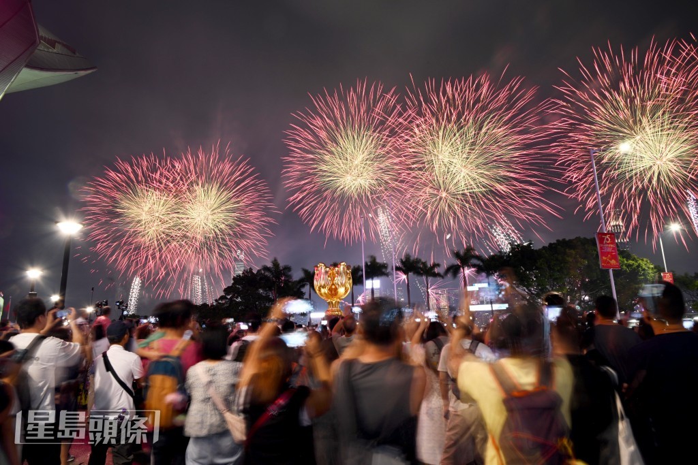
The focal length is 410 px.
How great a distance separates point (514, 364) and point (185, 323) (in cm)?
327

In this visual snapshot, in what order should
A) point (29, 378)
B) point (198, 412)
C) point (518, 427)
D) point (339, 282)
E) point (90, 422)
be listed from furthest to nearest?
point (339, 282) > point (90, 422) > point (29, 378) > point (198, 412) > point (518, 427)

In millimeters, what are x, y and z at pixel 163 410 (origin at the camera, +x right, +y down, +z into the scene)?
(-1682, 1618, 3752)

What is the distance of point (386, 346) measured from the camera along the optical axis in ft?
9.12

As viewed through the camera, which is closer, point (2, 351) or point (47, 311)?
point (2, 351)

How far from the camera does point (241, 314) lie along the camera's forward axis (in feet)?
167

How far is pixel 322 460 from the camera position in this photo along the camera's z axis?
147 inches

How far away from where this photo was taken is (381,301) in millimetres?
2977

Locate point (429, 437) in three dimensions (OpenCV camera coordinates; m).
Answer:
(0.79, 2.00, 4.05)

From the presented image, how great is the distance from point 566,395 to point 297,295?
56.7 meters

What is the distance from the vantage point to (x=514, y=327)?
98.7 inches

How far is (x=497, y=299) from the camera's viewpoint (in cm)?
514

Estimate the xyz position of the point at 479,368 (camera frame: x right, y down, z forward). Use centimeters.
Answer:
(79, 82, 250)

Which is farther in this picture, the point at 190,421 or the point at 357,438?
the point at 190,421

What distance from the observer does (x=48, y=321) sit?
5086mm

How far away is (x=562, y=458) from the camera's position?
92.4 inches

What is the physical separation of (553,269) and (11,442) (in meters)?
50.1

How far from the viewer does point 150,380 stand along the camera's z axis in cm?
380

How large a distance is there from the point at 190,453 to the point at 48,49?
1068 inches

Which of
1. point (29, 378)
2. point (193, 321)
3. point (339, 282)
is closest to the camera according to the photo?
point (29, 378)

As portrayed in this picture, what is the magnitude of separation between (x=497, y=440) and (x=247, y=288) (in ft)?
184

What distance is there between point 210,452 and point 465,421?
282cm

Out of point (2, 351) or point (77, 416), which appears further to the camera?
point (77, 416)
